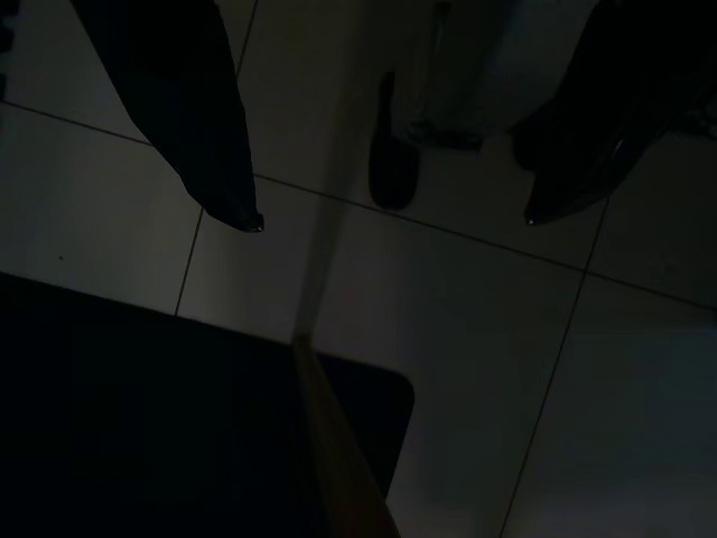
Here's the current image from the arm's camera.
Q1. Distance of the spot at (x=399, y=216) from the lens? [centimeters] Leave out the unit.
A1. 64.2

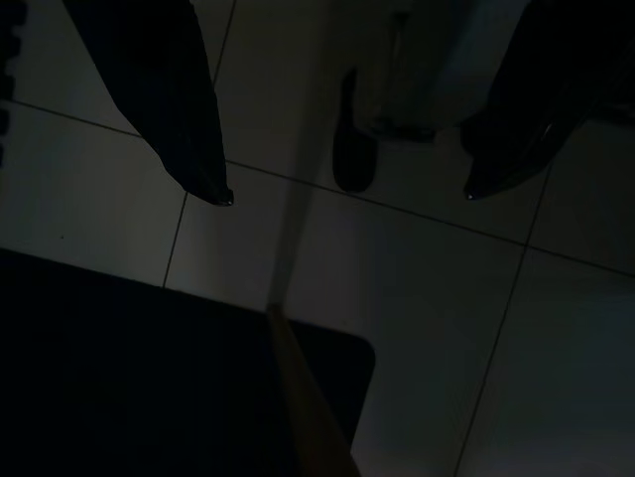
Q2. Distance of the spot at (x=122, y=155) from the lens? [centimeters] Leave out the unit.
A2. 62.7

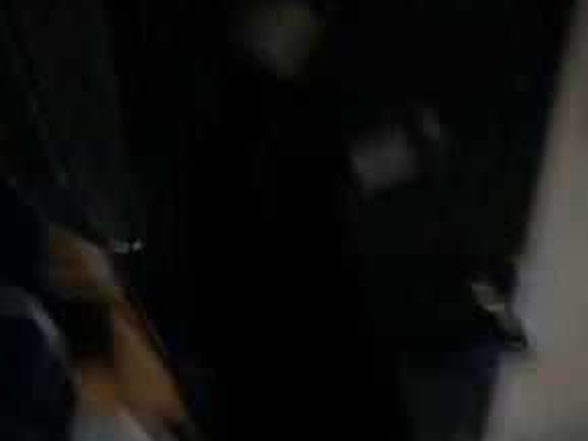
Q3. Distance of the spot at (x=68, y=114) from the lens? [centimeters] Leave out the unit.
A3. 8.4

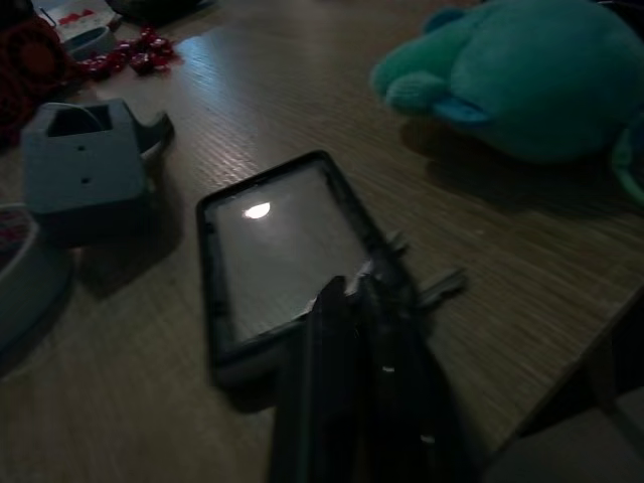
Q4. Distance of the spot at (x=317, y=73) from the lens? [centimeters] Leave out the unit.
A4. 25.9

